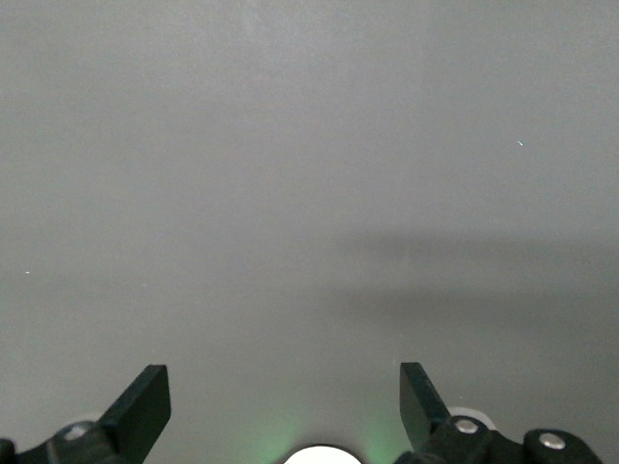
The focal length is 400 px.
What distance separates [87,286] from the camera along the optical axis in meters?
0.595

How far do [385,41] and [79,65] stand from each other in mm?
387

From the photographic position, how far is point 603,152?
474mm

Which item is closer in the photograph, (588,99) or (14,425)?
(588,99)

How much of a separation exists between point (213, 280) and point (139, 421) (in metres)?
0.455

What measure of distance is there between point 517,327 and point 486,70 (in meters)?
0.342

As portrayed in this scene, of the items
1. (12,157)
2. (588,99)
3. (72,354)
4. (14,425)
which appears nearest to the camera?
(588,99)

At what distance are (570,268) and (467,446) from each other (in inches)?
20.35

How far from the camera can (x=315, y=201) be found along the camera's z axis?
526mm

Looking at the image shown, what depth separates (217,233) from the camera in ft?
1.807

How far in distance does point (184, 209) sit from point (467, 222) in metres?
0.378

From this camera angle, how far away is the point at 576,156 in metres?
0.478

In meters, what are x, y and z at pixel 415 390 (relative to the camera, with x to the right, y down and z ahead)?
(0.034, 0.051, 0.126)

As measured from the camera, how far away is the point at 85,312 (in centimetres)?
60.7

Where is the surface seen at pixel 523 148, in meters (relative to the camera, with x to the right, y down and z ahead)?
(0.261, -0.102, 0.482)

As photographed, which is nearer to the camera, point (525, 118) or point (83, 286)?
point (525, 118)

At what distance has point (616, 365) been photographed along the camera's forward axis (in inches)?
21.40

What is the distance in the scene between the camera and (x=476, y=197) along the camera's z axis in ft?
1.650

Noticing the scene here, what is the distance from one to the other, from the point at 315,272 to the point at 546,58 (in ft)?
1.248

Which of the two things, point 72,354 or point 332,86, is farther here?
point 72,354

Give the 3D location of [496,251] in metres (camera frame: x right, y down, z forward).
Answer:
(0.246, 0.026, 0.518)

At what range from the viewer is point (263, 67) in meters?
0.489

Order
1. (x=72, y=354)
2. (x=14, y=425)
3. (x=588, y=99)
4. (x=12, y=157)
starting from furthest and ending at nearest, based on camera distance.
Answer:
(x=14, y=425) → (x=72, y=354) → (x=12, y=157) → (x=588, y=99)
